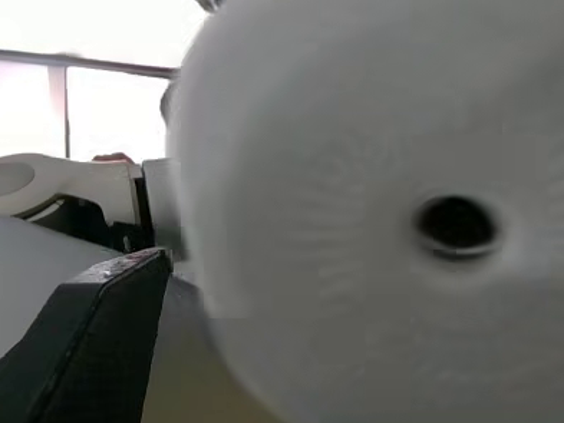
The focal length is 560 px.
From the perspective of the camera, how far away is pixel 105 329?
77 millimetres

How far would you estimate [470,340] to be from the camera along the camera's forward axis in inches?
2.49

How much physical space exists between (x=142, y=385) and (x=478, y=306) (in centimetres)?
5.5

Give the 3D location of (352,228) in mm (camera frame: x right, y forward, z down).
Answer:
(8, 63, 2)

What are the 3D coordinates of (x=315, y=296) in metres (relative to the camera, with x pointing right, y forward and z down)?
(0.004, 0.067, 0.010)

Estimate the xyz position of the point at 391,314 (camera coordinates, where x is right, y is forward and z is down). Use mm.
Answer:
(13, 65, 12)

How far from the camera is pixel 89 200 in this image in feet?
1.091

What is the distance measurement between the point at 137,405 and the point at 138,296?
0.054 ft

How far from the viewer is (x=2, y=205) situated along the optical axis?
31.5cm

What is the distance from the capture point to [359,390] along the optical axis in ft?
0.231

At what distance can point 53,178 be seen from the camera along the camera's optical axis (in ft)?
1.115

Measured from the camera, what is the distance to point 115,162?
0.364 m

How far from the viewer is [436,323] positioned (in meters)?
0.064

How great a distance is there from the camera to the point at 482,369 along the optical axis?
0.210 feet

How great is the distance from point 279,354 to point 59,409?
0.085 ft
